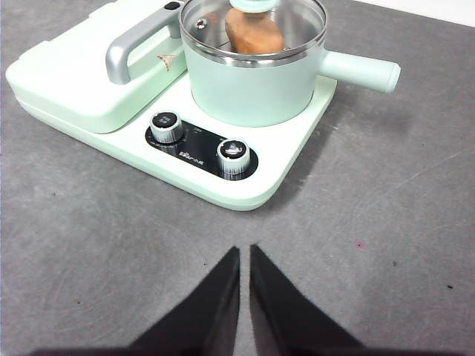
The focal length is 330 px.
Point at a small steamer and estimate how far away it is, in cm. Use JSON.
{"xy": [253, 86], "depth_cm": 33.8}
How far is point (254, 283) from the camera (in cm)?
10.1
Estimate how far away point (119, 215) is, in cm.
37.4
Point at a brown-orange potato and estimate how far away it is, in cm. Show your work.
Location: (254, 33)
Edge pixels: (226, 31), (279, 31)
Span in pixels = 279 − 226 = 53 px
Real span ≈ 6.0 cm
Distance = focal length × real span ÷ span in pixels = 330 × 6.0 ÷ 53 = 37.4 cm
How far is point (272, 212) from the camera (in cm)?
37.6
